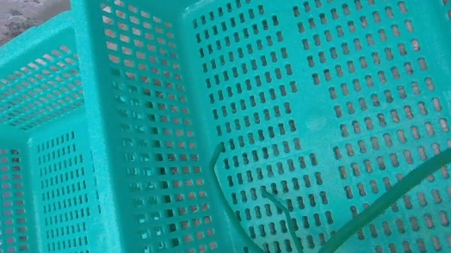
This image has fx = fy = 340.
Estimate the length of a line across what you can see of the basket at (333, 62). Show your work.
Actual size ≈ 23.5 cm
Edges: (92, 150), (441, 150)
Size in the image = 441 − 92 = 349 px
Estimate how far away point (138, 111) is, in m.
0.249
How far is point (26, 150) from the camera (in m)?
0.419
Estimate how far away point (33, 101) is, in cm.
35.3
